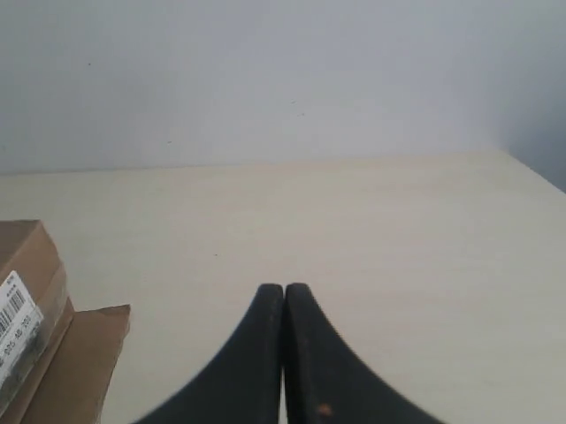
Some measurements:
Does the spot at pixel <294, 107> appear deeper in the image than the sheet @ <80, 366>? Yes or no?
Yes

Range to the spot at pixel <55, 285>? Answer in a sentence.
The spot at pixel <55, 285> is at a depth of 36.0 centimeters.

Work out how far the spot at pixel <210, 147> is from the camera's viewpoint. Answer in a sentence.
The depth of the spot at pixel <210, 147> is 70.1 centimeters.

What's the range from the camera to the spot at pixel <184, 329>? Answer in a sentence.
Judging by eye, the spot at pixel <184, 329> is 39.5 centimeters from the camera.

